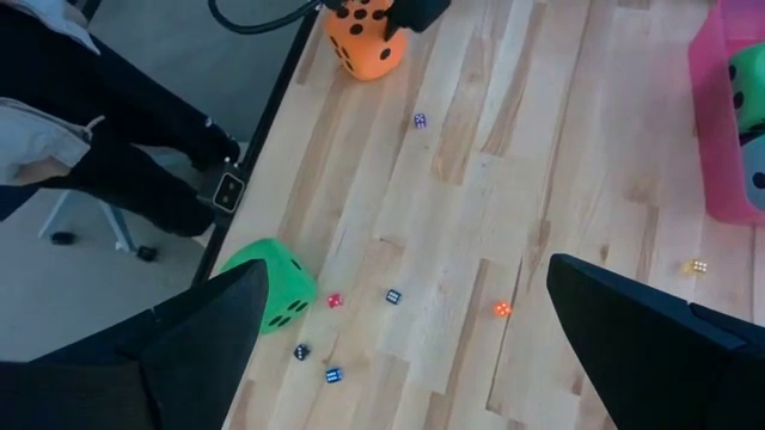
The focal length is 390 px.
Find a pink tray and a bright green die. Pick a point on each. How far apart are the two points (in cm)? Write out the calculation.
Pink tray: at (713, 100), depth ≈ 42.5 cm
Bright green die: at (293, 292), depth ≈ 42.0 cm
Offset in the image plane ≈ 50.5 cm
Depth offset = 42.5 - 42.0 = 0.5 cm
Distance = √(offset in the image plane² + depth offset²) = √(50.5² + 0.5²) = 50.5 cm
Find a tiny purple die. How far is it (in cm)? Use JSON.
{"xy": [421, 121], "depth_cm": 50.7}
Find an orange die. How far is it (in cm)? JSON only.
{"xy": [371, 55], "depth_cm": 48.1}
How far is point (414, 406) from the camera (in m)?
0.420
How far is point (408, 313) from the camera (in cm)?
44.7
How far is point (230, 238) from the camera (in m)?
0.507
